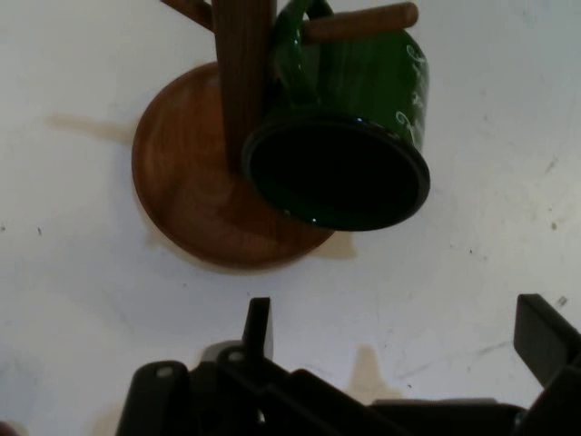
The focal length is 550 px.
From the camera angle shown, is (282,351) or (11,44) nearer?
(282,351)

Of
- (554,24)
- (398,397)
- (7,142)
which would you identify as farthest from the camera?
(554,24)

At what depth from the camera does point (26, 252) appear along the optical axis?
34.5cm

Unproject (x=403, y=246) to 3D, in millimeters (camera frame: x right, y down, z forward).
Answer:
(74, 19, 360)

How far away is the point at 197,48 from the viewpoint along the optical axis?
408mm

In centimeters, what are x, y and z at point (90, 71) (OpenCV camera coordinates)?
(-14.3, -10.4, 39.5)

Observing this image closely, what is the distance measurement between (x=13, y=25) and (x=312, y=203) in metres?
0.275

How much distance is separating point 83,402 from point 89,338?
0.119 feet

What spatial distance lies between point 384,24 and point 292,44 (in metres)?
0.038

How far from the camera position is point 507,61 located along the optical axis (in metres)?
0.420

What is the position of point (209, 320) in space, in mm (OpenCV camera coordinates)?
(-50, 63, 335)

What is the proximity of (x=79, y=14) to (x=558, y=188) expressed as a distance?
36.7 centimetres

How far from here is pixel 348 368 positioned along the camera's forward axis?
1.082 ft

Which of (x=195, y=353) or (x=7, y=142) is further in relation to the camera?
(x=7, y=142)

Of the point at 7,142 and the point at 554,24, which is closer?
the point at 7,142

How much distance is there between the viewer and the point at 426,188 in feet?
0.834

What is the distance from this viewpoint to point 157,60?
1.319 ft

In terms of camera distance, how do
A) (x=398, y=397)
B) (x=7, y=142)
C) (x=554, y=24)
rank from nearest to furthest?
(x=398, y=397)
(x=7, y=142)
(x=554, y=24)

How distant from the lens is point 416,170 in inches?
9.69

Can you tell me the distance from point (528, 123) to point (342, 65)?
8.31 inches

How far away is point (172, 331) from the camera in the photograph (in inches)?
13.06

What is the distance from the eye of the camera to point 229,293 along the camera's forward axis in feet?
1.123

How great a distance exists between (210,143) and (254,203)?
0.052 metres
